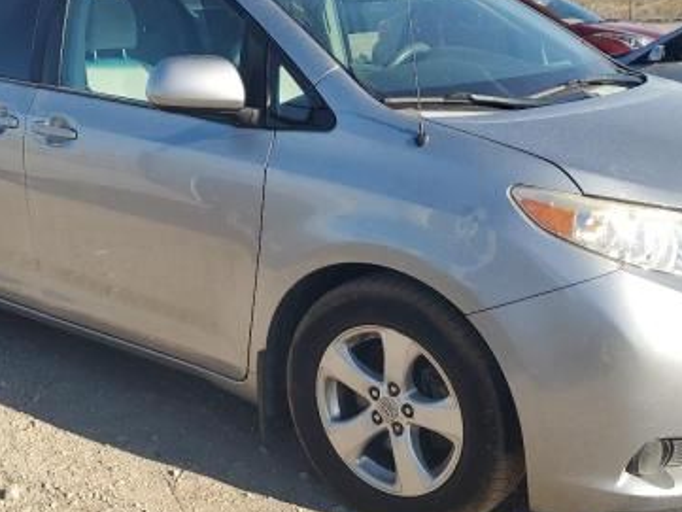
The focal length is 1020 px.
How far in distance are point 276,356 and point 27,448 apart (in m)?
1.03

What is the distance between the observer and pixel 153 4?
3.66 meters

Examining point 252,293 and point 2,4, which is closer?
point 252,293

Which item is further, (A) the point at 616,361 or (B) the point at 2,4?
(B) the point at 2,4

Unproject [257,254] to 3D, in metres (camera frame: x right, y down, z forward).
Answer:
(-0.26, -0.01, 3.17)

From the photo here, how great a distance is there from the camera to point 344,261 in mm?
2979

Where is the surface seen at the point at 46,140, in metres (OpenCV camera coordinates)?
(-1.09, -0.43, 3.72)

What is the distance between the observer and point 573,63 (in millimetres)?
3865

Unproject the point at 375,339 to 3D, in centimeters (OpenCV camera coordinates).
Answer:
(10, 24, 302)

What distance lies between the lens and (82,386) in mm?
4105

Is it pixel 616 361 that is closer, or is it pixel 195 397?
pixel 616 361

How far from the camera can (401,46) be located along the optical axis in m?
3.43

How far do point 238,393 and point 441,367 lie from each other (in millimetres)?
860

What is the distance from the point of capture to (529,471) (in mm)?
2800

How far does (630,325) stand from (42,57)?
95.9 inches

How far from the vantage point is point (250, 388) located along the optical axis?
132 inches

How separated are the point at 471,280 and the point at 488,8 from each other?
1.69 meters

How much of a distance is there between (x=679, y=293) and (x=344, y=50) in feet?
4.34

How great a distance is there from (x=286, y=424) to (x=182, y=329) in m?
0.59

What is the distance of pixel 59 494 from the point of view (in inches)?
129

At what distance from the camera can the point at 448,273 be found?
109 inches

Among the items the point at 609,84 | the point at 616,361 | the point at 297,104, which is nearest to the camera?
the point at 616,361

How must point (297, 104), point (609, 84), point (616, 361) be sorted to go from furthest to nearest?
point (609, 84) > point (297, 104) > point (616, 361)
